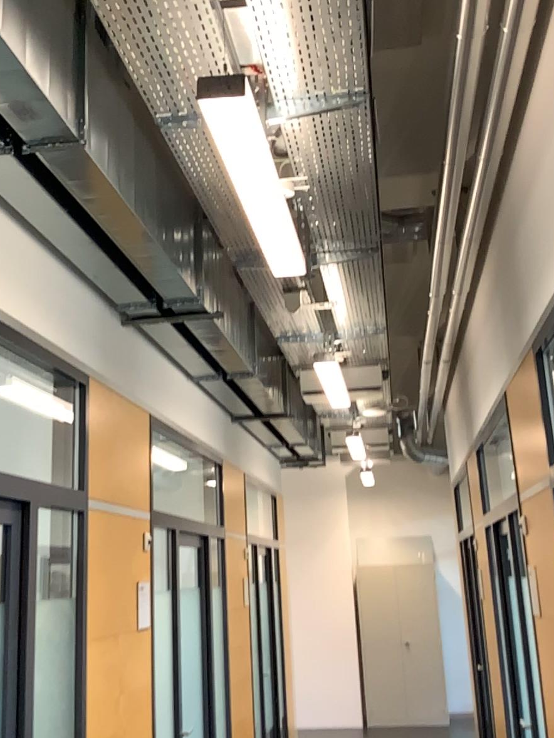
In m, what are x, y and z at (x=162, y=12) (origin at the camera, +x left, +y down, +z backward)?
(0.31, -0.95, -2.59)

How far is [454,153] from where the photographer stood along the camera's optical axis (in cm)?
439

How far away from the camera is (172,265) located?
481 centimetres

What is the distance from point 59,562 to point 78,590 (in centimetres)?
62

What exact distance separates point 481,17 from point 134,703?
317cm

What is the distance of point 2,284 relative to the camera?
10.6 ft

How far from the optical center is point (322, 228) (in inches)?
166

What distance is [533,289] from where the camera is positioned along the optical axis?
11.8 feet

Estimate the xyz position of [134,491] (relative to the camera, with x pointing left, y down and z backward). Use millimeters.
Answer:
(655, 558, -4616)

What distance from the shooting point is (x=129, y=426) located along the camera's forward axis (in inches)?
185

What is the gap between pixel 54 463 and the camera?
13.5 ft

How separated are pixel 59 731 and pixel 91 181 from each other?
1839 millimetres

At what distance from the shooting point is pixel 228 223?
174 inches

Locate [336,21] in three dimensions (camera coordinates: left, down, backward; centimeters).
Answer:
(-16, -96, -269)

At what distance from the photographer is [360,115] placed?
3.34 metres
